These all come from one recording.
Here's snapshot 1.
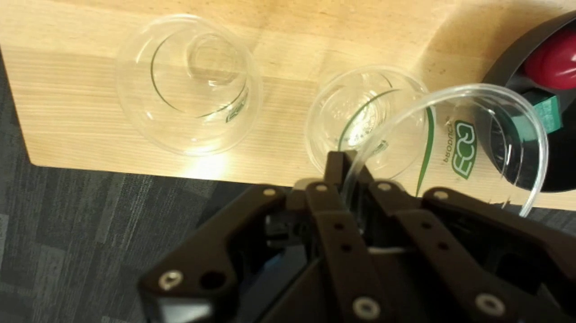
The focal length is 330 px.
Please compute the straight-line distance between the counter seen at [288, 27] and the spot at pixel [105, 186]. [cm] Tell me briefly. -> The distance is about 114.9 cm.
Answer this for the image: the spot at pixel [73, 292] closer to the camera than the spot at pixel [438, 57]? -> No.
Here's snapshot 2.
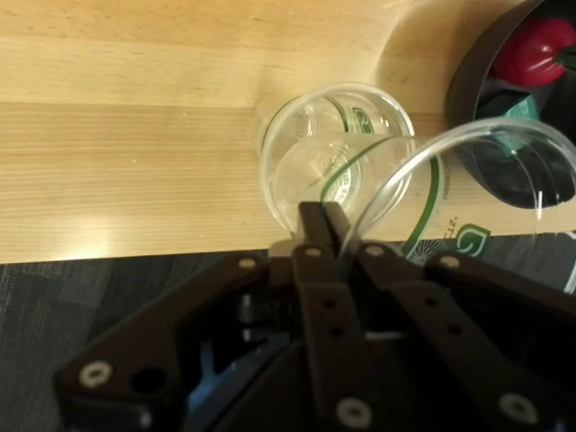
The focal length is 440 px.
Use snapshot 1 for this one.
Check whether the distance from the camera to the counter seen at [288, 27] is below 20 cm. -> No.
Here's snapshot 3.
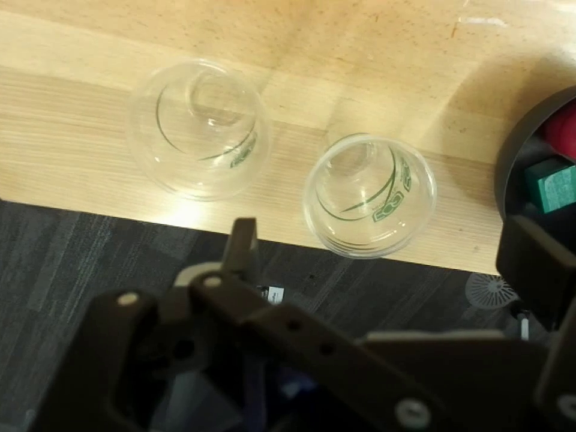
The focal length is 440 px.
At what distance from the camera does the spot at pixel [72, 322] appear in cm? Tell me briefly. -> Roughly 140.7 cm.
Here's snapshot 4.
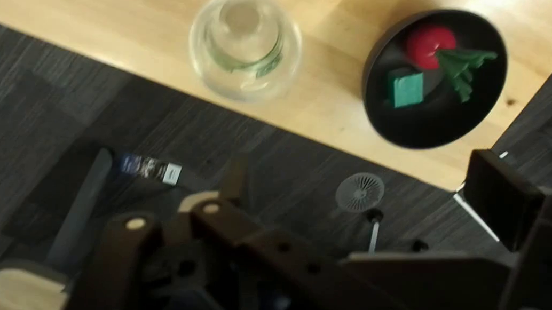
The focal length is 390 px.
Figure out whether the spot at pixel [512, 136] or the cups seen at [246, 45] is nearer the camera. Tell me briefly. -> It's the cups seen at [246, 45].
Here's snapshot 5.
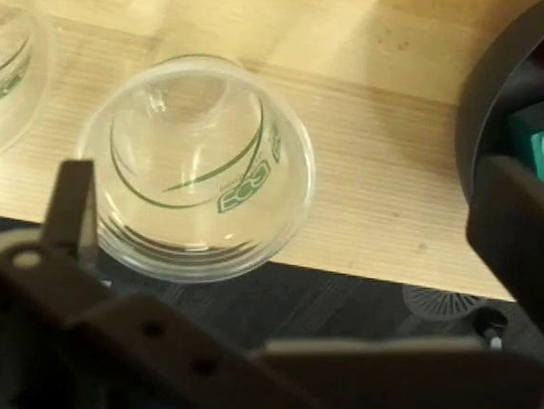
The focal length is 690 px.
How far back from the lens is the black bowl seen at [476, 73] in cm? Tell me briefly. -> Around 37.7 cm.
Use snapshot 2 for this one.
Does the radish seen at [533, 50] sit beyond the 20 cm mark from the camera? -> Yes.
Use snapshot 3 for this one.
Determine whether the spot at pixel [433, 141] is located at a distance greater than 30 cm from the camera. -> Yes.
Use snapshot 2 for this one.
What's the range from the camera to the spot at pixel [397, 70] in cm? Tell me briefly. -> Close to 36.1 cm.
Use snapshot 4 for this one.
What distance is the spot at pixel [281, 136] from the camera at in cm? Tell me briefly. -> 138.1 cm from the camera.
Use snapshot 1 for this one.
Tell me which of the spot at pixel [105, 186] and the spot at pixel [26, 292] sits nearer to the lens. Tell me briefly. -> The closer one is the spot at pixel [105, 186].
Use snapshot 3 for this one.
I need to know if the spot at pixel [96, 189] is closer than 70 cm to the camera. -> Yes.
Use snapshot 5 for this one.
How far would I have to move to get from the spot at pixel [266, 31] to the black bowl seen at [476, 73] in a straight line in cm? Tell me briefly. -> Straight line: 11.3 cm.
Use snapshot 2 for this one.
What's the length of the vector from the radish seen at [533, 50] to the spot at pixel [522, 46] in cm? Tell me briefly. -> Straight line: 0.9 cm.
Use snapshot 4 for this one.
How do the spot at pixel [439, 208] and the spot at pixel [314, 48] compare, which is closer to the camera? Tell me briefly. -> The spot at pixel [314, 48] is nearer.
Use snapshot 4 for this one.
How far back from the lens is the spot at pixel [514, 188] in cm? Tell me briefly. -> Roughly 12.4 cm.
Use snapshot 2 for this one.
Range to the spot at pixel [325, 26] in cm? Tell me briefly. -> I'd say 33.4 cm.
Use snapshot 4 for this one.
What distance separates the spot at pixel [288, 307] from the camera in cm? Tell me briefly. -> Around 8.2 cm.
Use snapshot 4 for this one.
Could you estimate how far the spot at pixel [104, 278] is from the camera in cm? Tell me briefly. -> The camera is 8.9 cm from the spot at pixel [104, 278].
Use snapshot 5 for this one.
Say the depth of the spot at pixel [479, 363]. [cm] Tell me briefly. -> 9.9 cm, roughly.
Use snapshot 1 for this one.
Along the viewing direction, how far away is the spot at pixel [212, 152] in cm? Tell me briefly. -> 35.6 cm from the camera.
